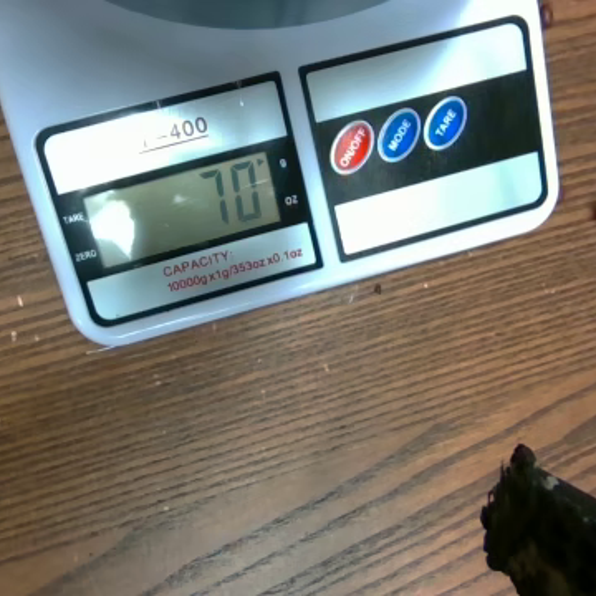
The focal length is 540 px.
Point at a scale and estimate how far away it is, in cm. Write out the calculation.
Location: (275, 148)
Edges: (26, 175), (550, 113)
Size in pixels = sqrt((550 - 26)^2 + (175 - 113)^2) = 528 px
Actual size: about 15.1 cm
Distance = focal length * actual size / size in pixels = 540 * 15.1 / 528 = 15.4 cm
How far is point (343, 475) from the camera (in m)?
0.178
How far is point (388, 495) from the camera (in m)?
0.180
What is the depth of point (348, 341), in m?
0.175
